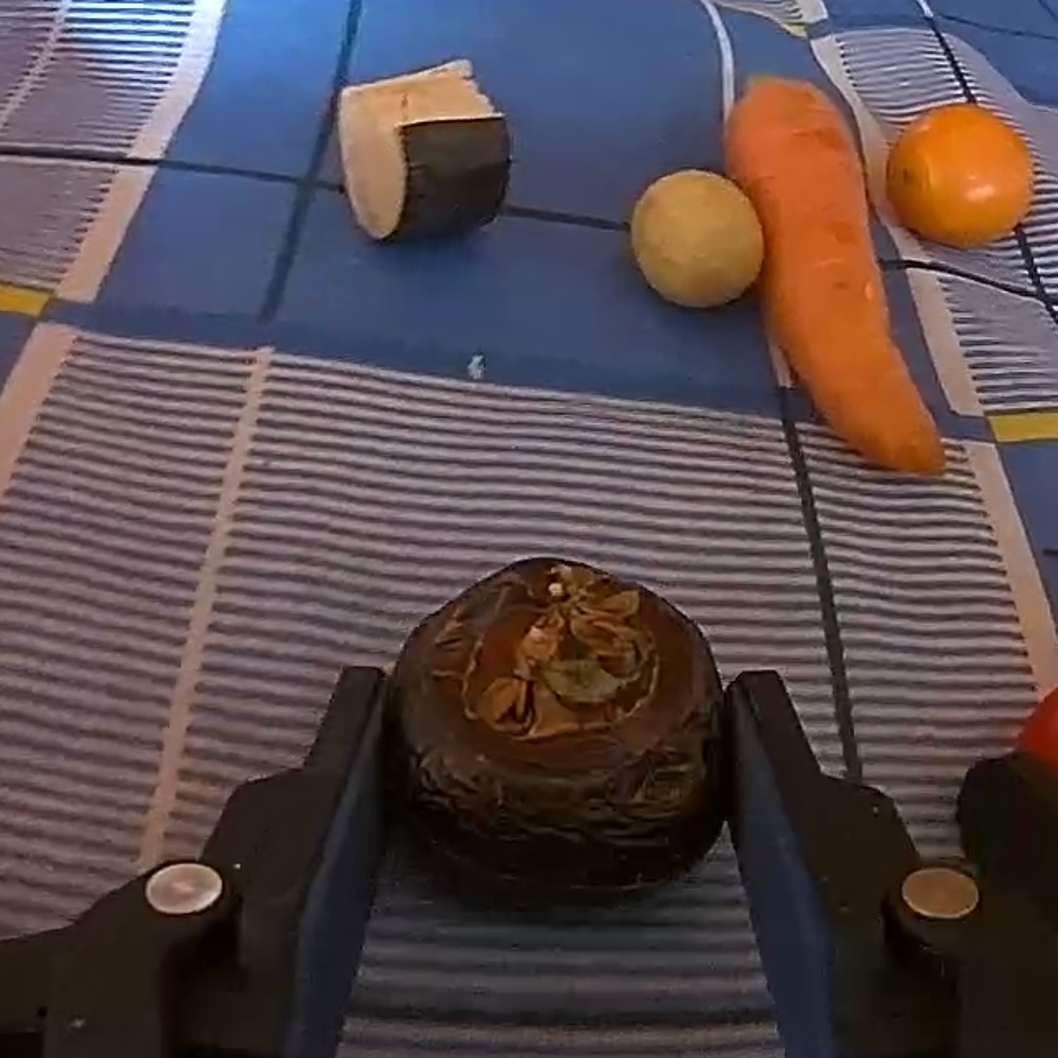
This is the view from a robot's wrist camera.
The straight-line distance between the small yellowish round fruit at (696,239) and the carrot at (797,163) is 0.033 m.
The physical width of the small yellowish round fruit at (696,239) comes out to 0.025 m.
